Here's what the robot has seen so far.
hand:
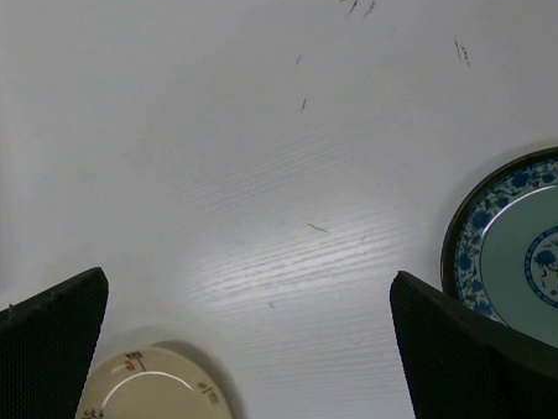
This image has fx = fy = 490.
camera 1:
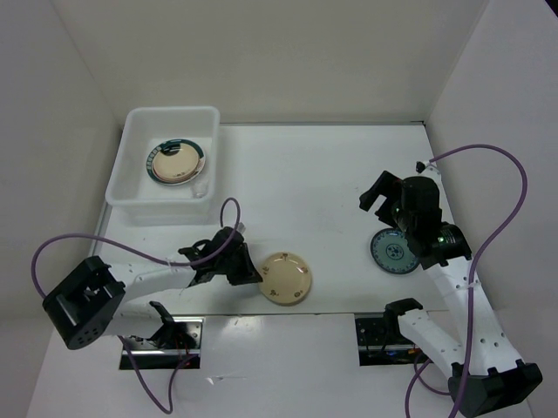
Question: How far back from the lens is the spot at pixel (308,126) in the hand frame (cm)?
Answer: 37.7

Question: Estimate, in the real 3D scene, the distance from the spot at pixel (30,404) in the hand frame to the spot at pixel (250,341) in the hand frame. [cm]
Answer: 29.4

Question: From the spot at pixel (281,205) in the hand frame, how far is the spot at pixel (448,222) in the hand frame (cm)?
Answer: 12.4

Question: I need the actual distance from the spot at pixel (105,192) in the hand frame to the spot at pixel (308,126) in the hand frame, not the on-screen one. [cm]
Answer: 21.0

